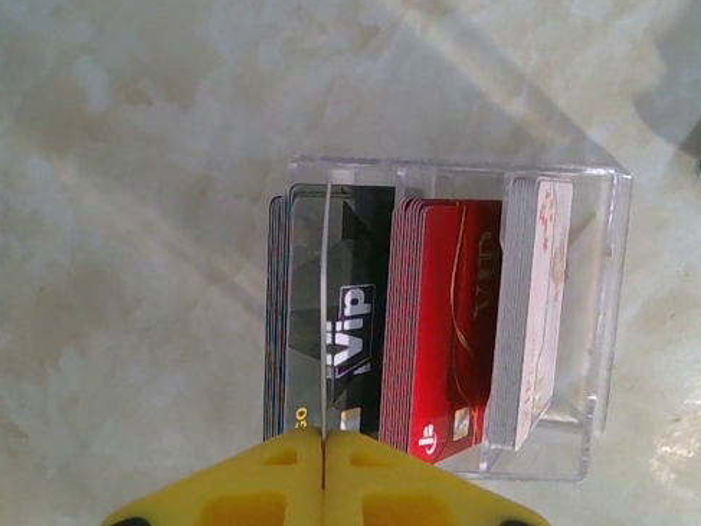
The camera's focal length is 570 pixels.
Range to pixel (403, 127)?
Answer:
22.8 cm
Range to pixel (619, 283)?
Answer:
22.4 cm
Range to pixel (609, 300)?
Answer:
22.5 cm
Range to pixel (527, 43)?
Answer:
21.7 cm
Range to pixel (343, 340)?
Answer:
18.1 cm
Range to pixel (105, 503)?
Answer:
27.3 cm
